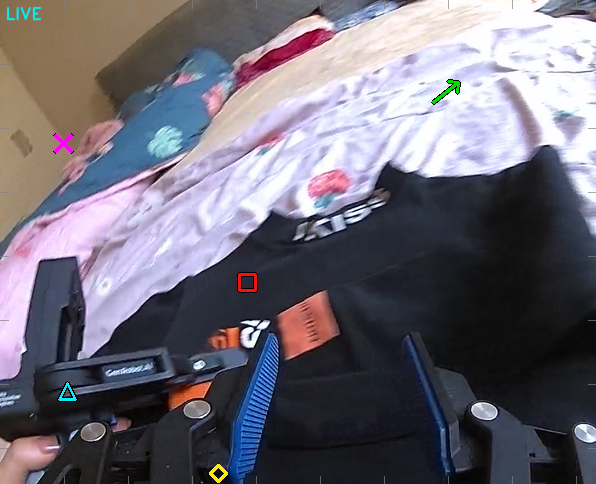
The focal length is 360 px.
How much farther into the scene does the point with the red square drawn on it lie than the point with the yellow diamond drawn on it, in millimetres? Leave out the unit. 269
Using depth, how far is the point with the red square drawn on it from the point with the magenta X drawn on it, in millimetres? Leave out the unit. 2930
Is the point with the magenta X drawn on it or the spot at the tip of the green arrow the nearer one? spot at the tip of the green arrow
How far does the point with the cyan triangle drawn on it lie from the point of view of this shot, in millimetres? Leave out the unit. 143
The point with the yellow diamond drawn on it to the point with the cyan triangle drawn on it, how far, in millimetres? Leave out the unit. 132
